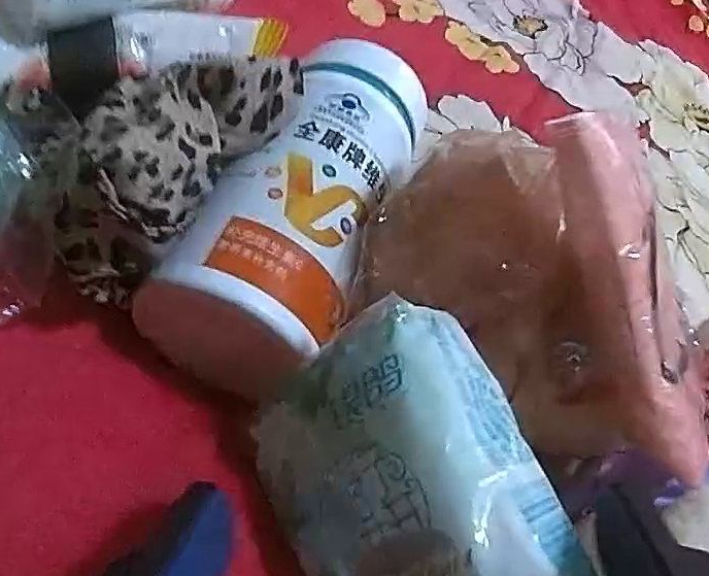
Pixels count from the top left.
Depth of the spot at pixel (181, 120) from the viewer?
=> 13 cm
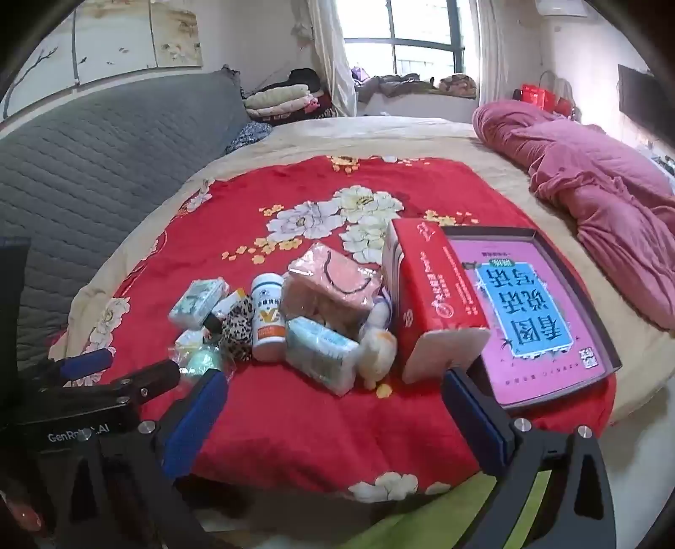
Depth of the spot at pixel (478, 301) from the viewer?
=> 22 cm
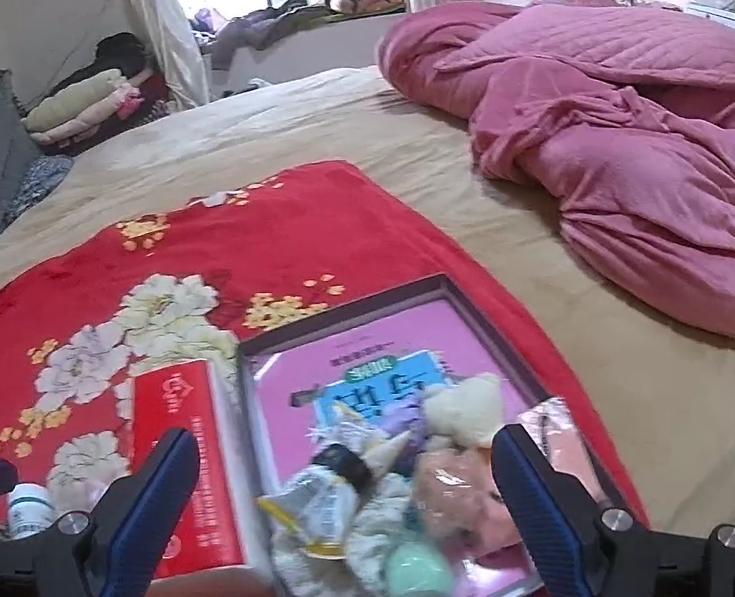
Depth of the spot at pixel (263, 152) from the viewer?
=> 97 cm
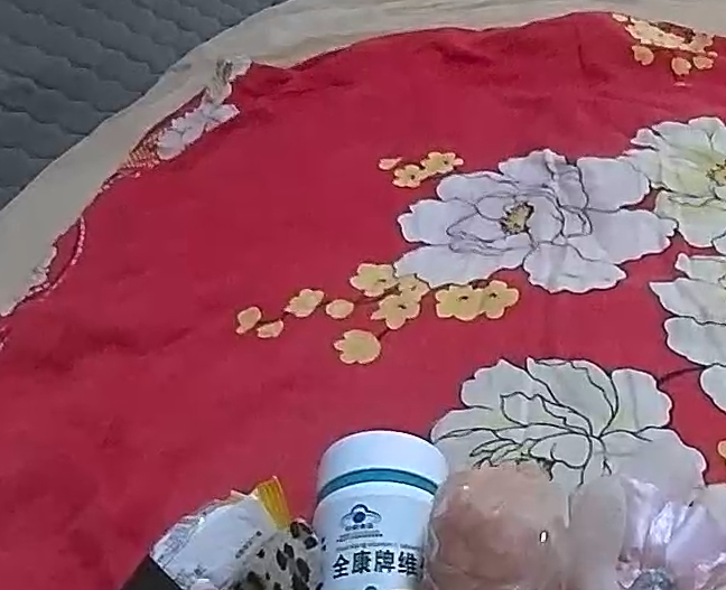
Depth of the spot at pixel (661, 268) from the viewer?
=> 33 cm
